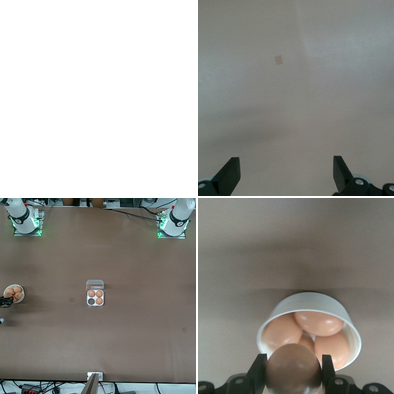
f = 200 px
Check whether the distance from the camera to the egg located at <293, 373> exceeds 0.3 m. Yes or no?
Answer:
No
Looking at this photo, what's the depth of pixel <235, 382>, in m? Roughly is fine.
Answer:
0.12 m
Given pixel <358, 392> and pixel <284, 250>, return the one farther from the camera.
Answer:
Pixel <284, 250>
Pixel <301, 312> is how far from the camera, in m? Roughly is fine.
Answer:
0.20 m
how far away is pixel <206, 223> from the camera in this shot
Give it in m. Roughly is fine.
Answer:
0.19 m
